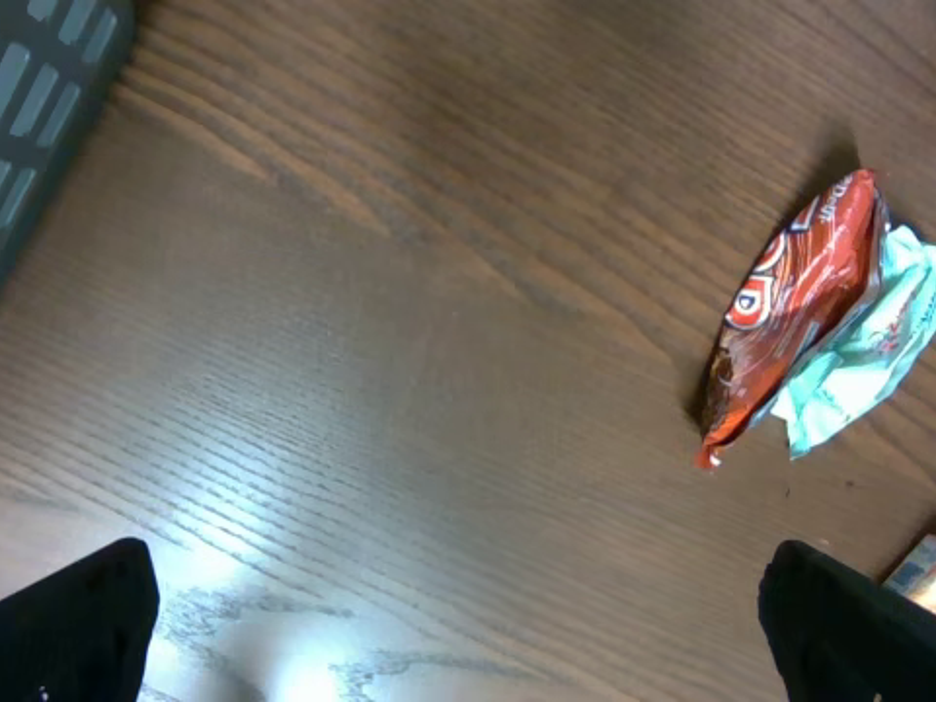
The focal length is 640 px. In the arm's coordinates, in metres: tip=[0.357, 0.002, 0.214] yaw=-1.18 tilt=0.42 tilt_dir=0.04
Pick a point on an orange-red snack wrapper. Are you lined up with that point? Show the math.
Orange-red snack wrapper: at (814, 281)
Going straight down, the gripper lands at: (387, 390)
Gap right in the image: about 0.208 m
Gap up in the image: about 0.056 m
Image right, in the arm's axes = (cos(yaw), sin(yaw)) = (cos(-1.18), sin(-1.18)) = (0.381, -0.925)
Image up, in the arm's axes = (-sin(yaw), cos(yaw)) = (0.925, 0.381)
Move = gap right * image right + gap up * image up = 0.208 * (0.381, -0.925) + 0.056 * (0.925, 0.381) = (0.131, -0.171) m
Target = tip + move = (0.357, 0.002) + (0.131, -0.171) = (0.488, -0.169) m
Distance to move = sqrt(0.131^2 + (-0.171)^2) = 0.215 m
Lined up (within 0.02 m)? 0.215 >= 0.02, so no
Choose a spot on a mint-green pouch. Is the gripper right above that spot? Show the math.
Mint-green pouch: at (845, 377)
Going straight down, the gripper lands at: (387, 390)
Gap right in the image: about 0.216 m
Gap up in the image: about 0.010 m
Image right, in the arm's axes = (cos(yaw), sin(yaw)) = (cos(-1.18), sin(-1.18)) = (0.381, -0.925)
Image up, in the arm's axes = (-sin(yaw), cos(yaw)) = (0.925, 0.381)
Move = gap right * image right + gap up * image up = 0.216 * (0.381, -0.925) + 0.010 * (0.925, 0.381) = (0.092, -0.196) m
Target = tip + move = (0.357, 0.002) + (0.092, -0.196) = (0.449, -0.194) m
Distance to move = sqrt(0.092^2 + (-0.196)^2) = 0.217 m
Lined up (within 0.02 m)? 0.217 >= 0.02, so no
